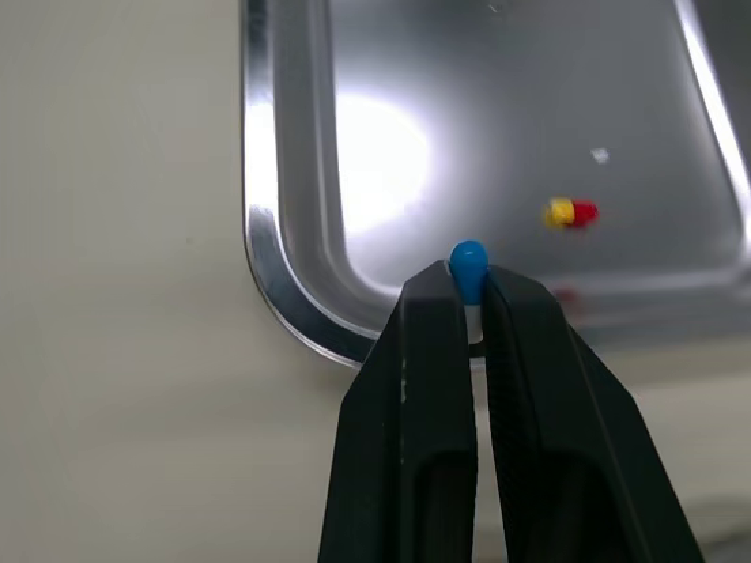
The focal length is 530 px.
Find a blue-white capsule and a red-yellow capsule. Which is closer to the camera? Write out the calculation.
Blue-white capsule: at (467, 265), depth: about 9.9 cm
Red-yellow capsule: at (572, 210), depth: about 19.1 cm
Depths: 9.9 < 19.1
Closer: blue-white capsule
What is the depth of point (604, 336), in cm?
16.4
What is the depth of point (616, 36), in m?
0.226
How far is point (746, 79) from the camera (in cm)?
21.4
